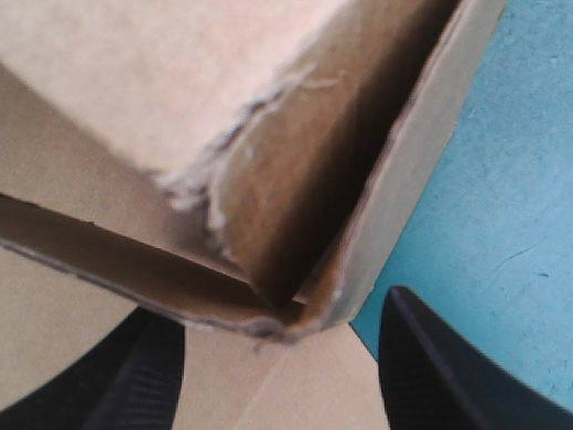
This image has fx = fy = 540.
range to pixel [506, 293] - 24.6 cm
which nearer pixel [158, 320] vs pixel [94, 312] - Pixel [158, 320]
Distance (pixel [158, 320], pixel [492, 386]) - 5.8 cm
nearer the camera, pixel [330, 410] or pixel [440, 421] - Pixel [440, 421]
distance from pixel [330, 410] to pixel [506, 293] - 9.5 cm
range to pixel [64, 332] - 28.5 cm
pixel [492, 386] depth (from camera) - 8.3 cm
